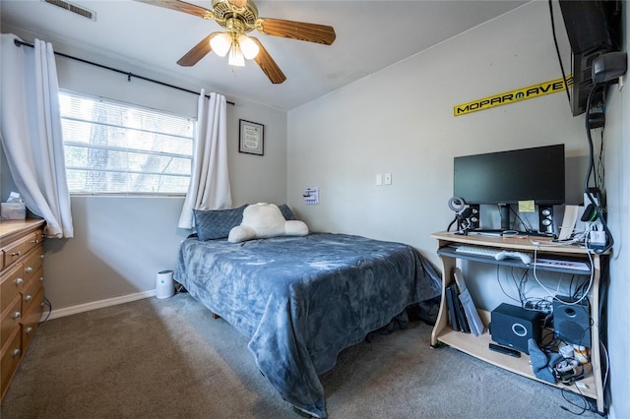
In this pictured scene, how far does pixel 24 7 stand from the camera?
1.85 meters

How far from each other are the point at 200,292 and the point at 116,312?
0.91 meters

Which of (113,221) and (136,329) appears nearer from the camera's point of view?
(136,329)

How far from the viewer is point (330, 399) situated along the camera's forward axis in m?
1.31

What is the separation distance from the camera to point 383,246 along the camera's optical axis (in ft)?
7.27

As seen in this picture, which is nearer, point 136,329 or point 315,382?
point 315,382

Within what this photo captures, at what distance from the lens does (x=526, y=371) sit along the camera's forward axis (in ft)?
4.70

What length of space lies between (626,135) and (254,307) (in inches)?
69.3

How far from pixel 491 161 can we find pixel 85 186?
3506mm

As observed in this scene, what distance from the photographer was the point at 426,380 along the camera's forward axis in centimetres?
146

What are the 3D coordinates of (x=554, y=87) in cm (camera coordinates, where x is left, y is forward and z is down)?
(-162, 171, -83)

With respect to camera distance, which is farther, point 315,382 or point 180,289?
point 180,289

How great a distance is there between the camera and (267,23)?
1.62 m

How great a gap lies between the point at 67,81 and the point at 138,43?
716 mm

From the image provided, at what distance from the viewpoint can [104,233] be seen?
96.6 inches

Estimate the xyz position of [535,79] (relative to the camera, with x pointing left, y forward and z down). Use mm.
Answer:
(-1558, 1779, -920)

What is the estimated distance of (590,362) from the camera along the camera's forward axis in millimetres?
1387

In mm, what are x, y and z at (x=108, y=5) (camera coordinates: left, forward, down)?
(1498, 1833, -1484)

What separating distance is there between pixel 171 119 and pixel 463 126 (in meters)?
2.99

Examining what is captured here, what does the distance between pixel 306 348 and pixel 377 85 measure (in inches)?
103

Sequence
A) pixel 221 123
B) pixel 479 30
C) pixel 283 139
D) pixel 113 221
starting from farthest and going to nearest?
pixel 283 139, pixel 221 123, pixel 113 221, pixel 479 30

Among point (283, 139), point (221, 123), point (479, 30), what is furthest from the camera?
point (283, 139)

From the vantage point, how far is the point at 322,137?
3.36 meters
